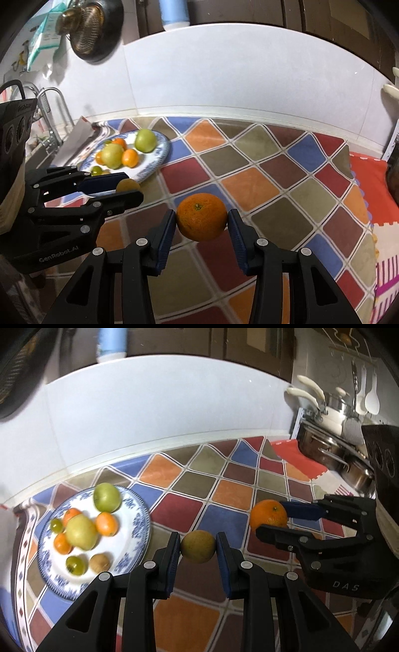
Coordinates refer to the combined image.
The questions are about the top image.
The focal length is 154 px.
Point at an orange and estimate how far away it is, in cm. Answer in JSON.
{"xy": [201, 216], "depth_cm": 10.4}
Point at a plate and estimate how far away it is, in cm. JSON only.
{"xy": [161, 152], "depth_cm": 28.5}
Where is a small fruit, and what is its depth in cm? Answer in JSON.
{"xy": [127, 186], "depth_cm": 13.6}
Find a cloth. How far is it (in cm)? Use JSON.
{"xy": [274, 174], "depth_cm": 23.4}
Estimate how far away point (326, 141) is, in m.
0.24
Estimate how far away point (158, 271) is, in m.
0.06
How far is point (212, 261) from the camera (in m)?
0.15
